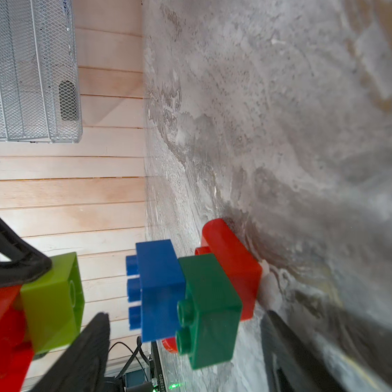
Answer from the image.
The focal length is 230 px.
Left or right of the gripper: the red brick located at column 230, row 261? Right
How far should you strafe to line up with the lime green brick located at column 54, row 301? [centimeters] 6 centimeters to the left
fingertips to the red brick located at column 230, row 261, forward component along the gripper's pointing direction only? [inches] Around 1 inch
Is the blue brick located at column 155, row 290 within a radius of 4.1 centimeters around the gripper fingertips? Yep
